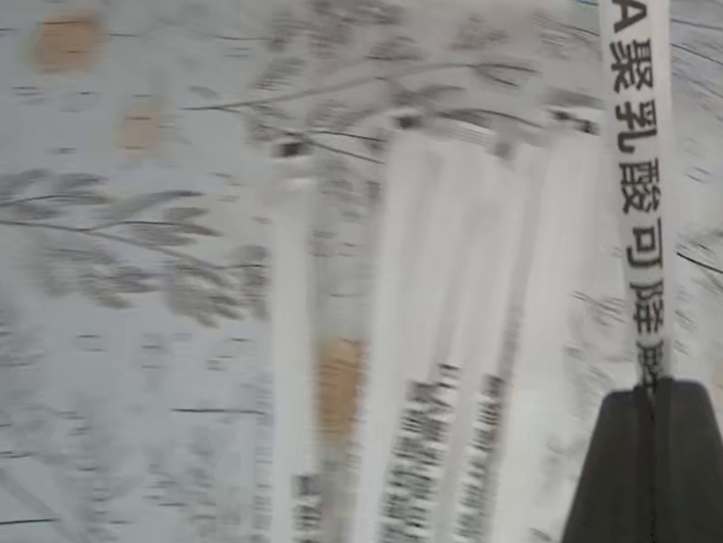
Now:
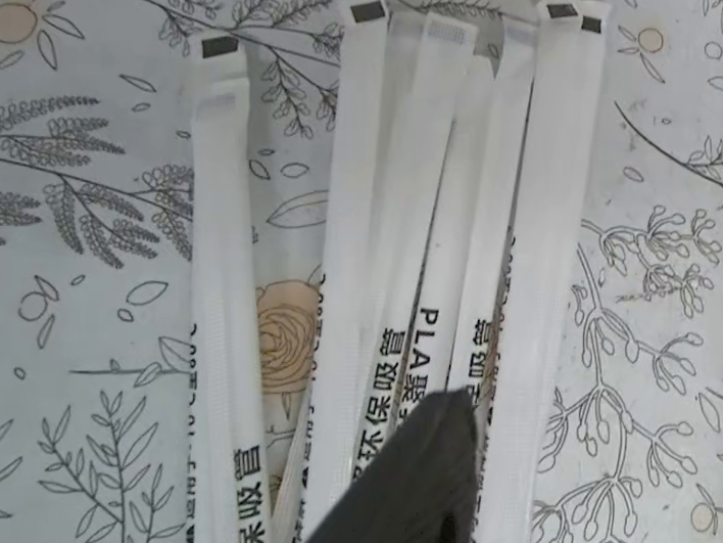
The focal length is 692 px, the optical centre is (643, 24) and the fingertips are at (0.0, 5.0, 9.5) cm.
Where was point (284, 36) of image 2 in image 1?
[341, 140]
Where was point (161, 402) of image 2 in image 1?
[241, 436]
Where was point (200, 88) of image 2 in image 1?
[276, 183]
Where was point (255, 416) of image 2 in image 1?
[311, 450]
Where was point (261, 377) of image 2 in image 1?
[316, 419]
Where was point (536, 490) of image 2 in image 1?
[534, 520]
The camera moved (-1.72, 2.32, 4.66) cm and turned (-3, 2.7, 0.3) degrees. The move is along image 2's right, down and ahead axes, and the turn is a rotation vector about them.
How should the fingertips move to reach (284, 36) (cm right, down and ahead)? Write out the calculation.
Match in image 1: (341, 140)
Lens distortion: small, but non-square pixels can throw off triangulation
Depth by eye ≈ 19.8 cm
Right of the camera = (x - centre x) · depth / focal length = (284 - 643) · 19.8 / 692 = -10.3 cm
Down from the camera = (y - centre y) · depth / focal length = (36 - 24) · 19.8 / 692 = 0.3 cm
Offset = (right, down, depth) - fingertips = (-10.3, 0.3, 19.8) - (0.0, 5.0, 9.5) = (-10.3, -4.7, 10.3) cm
Is that point where the fingertips would close? no
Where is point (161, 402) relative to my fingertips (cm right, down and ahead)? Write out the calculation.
Match in image 1: (241, 436)
Lens distortion: small
With the camera's turn undone = (241, 436) rotated by (3, -2.7, -0.3) degrees = (211, 401)
Disparity in x = 211 - 161 = 50 px
Pixels from centre = 211 - 643 = -432 px
Depth = (focal length · move right - pixels from centre · move ahead) / disparity = (692 · (-1.72) - (-432) · 4.66) / 50 = (-1190.24 - (-2013.12)) / 50 = 822.88 / 50 = 16.5 cm
Right of the camera ≈ -11.6 cm
Down from the camera ≈ 8.5 cm
Offset = (right, down, depth) - fingertips = (-11.6, 8.5, 16.5) - (0.0, 5.0, 9.5) = (-11.6, 3.5, 7.0) cm
Is that point where the fingertips would close? no
